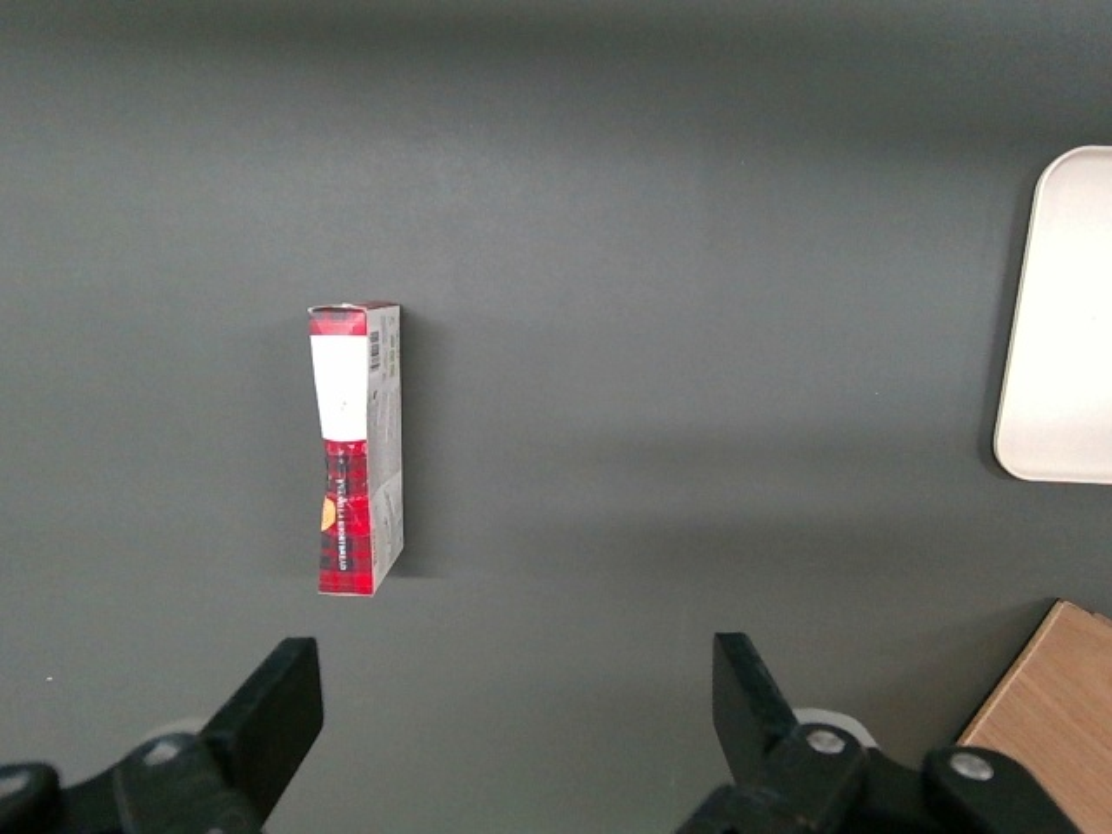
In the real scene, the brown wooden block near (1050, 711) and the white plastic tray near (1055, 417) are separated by 23.4 cm, point to point.
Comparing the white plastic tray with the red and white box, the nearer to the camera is the red and white box.
